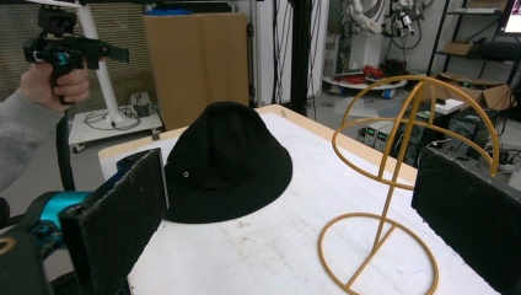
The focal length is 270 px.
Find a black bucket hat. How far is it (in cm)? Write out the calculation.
Location: (230, 164)
Opposite edges: (228, 102), (228, 219)
Size in the image = 219 - 102 = 117 px
Actual size: about 20.8 cm
Distance from the camera = focal length * actual size / size in the image = 270 * 20.8 / 117 = 48.0 cm
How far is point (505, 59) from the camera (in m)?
2.719
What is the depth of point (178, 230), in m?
0.432
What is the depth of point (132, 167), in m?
0.071
